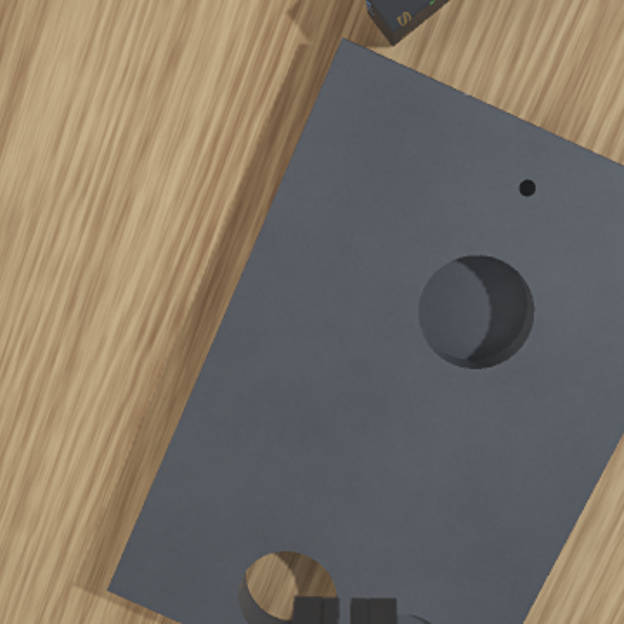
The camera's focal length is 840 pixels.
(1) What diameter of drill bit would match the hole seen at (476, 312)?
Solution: 0.037 m
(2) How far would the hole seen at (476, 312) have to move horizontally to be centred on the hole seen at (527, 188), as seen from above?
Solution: 0.042 m
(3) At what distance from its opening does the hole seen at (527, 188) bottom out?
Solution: 0.009 m
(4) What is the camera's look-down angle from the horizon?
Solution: 79 deg
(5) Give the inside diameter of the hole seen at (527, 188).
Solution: 0.005 m
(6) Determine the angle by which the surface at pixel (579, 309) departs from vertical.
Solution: 90 deg
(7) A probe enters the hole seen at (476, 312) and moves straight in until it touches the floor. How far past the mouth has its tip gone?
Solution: 0.014 m
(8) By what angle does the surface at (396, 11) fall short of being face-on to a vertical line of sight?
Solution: 0 deg
